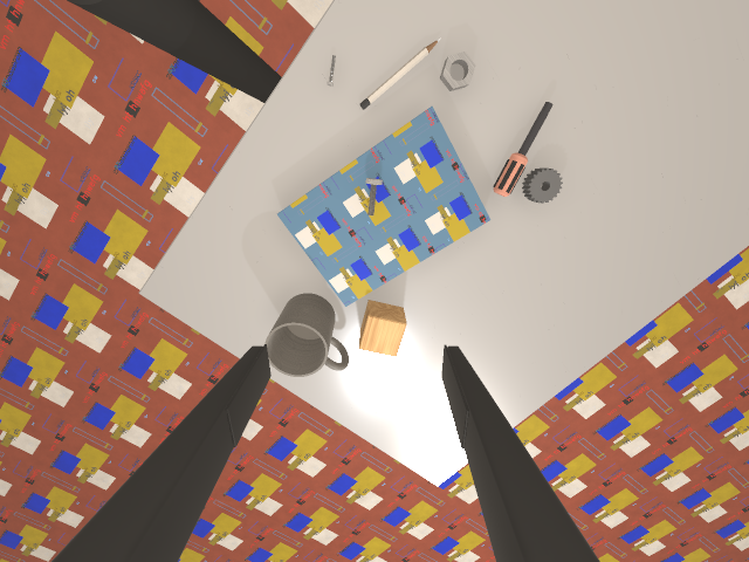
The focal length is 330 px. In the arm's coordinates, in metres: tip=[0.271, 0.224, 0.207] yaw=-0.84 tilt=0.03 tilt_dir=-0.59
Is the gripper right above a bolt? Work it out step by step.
Bolt: pixel (372, 193)
Going straight down, the gripper lands at: (365, 223)
Error right in the image ≈ 0.009 m
Error up in the image ≈ 0.037 m
Image right, in the arm's axes = (cos(yaw), sin(yaw)) = (cos(-0.84), sin(-0.84)) = (0.667, -0.745)
Image up, in the arm's axes = (-sin(yaw), cos(yaw)) = (0.745, 0.667)
Move = error right × image right + error up × image up = 0.009 × (0.667, -0.745) + 0.037 × (0.745, 0.667) = (0.034, 0.018) m
Target = tip + move = (0.271, 0.224) + (0.034, 0.018) = (0.305, 0.242) m
Length of the move = √(0.034² + 0.018²) = 0.038 m
Lined up (within 0.02 m)? 0.038 ≥ 0.02, so no
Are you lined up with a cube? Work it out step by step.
Cube: pixel (382, 328)
Going straight down, the gripper lands at: (365, 223)
Error right in the image ≈ 0.021 m
Error up in the image ≈ -0.134 m
Image right, in the arm's axes = (cos(yaw), sin(yaw)) = (cos(-0.84), sin(-0.84)) = (0.667, -0.745)
Image up, in the arm's axes = (-sin(yaw), cos(yaw)) = (0.745, 0.667)
Move = error right × image right + error up × image up = 0.021 × (0.667, -0.745) + (-0.134) × (0.745, 0.667) = (-0.086, -0.105) m
Target = tip + move = (0.271, 0.224) + (-0.086, -0.105) = (0.185, 0.119) m
Length of the move = √((-0.086)² + (-0.105)²) = 0.136 m
Lined up (within 0.02 m)? 0.136 ≥ 0.02, so no
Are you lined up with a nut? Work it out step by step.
Nut: pixel (466, 66)
Going straight down, the gripper lands at: (365, 223)
Error right in the image ≈ 0.114 m
Error up in the image ≈ 0.172 m
Image right, in the arm's axes = (cos(yaw), sin(yaw)) = (cos(-0.84), sin(-0.84)) = (0.667, -0.745)
Image up, in the arm's axes = (-sin(yaw), cos(yaw)) = (0.745, 0.667)
Move = error right × image right + error up × image up = 0.114 × (0.667, -0.745) + 0.172 × (0.745, 0.667) = (0.204, 0.030) m
Target = tip + move = (0.271, 0.224) + (0.204, 0.030) = (0.475, 0.254) m
Length of the move = √(0.204² + 0.030²) = 0.206 m
Lined up (within 0.02 m)? 0.206 ≥ 0.02, so no
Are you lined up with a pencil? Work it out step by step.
Pencil: pixel (398, 75)
Going straight down, the gripper lands at: (365, 223)
Error right in the image ≈ 0.039 m
Error up in the image ≈ 0.164 m
Image right, in the arm's axes = (cos(yaw), sin(yaw)) = (cos(-0.84), sin(-0.84)) = (0.667, -0.745)
Image up, in the arm's axes = (-sin(yaw), cos(yaw)) = (0.745, 0.667)
Move = error right × image right + error up × image up = 0.039 × (0.667, -0.745) + 0.164 × (0.745, 0.667) = (0.148, 0.080) m
Target = tip + move = (0.271, 0.224) + (0.148, 0.080) = (0.419, 0.304) m
Length of the move = √(0.148² + 0.080²) = 0.168 m
Lined up (within 0.02 m)? 0.168 ≥ 0.02, so no
